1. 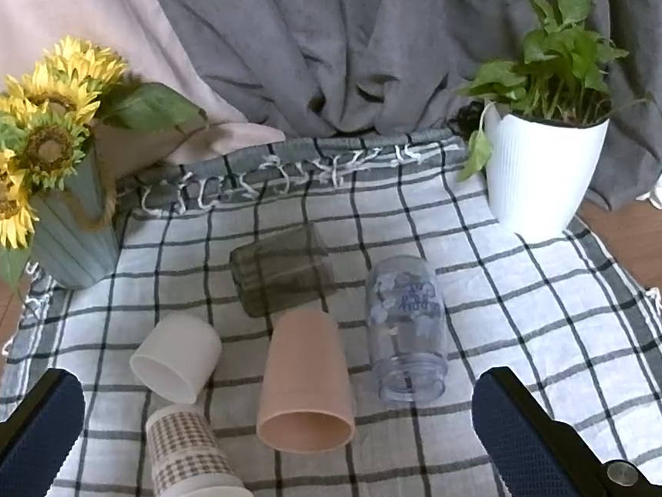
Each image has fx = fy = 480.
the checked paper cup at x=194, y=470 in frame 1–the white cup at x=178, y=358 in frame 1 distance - 0.11 meters.
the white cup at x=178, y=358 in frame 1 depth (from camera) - 0.39 meters.
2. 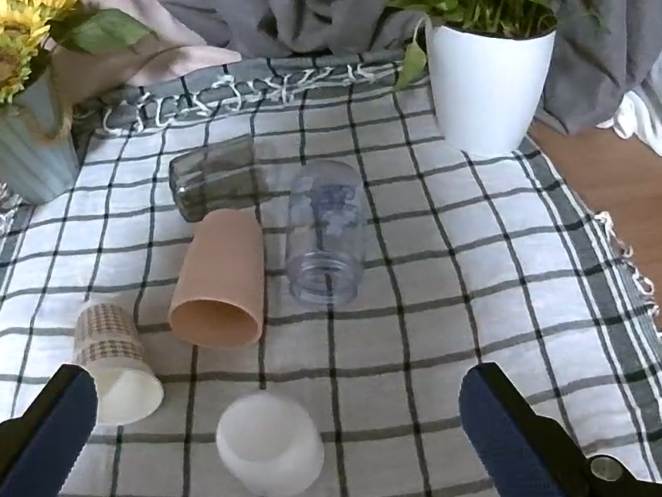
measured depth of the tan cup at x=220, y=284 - 0.36 meters.
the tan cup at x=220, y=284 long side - 0.12 meters.
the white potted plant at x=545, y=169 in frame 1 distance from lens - 0.42 meters.
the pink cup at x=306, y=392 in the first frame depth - 0.33 meters.
